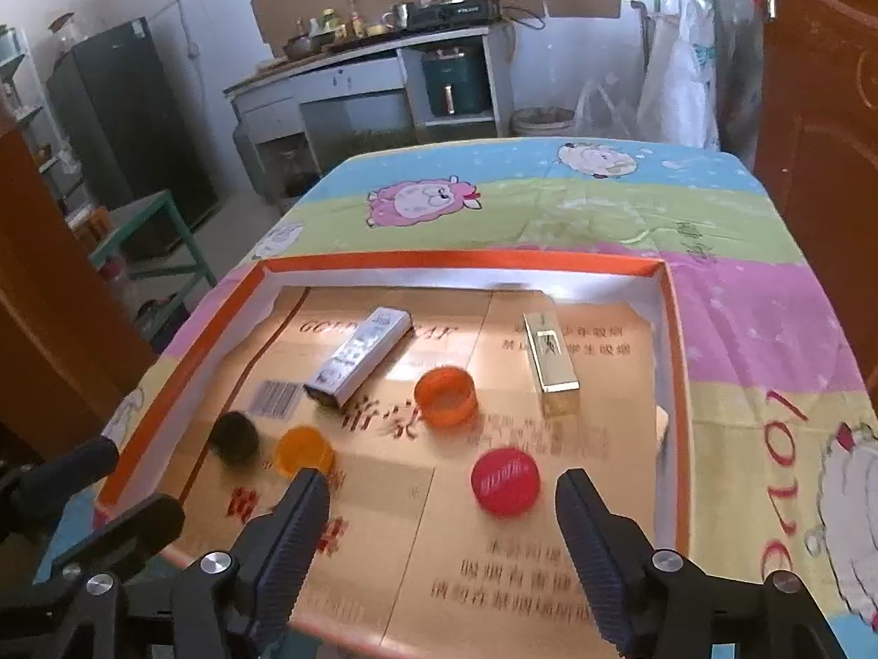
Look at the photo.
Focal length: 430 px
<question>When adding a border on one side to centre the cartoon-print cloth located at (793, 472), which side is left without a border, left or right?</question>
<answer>Left</answer>
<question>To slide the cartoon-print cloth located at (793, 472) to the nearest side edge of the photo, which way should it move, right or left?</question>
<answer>Right</answer>
